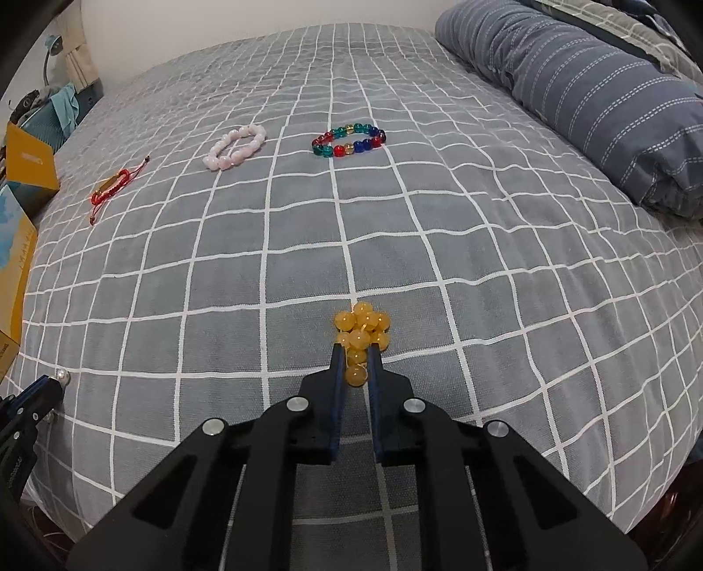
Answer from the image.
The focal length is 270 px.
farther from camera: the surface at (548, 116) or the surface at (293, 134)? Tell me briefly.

Farther: the surface at (548, 116)

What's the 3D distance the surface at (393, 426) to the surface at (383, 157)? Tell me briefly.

approx 20.6 centimeters

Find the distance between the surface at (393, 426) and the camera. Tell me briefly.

Approximately 7.0 centimeters.

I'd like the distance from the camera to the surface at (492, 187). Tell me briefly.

19.6 centimeters, roughly.

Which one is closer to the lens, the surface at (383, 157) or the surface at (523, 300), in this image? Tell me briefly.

Pretty sure it's the surface at (523, 300).

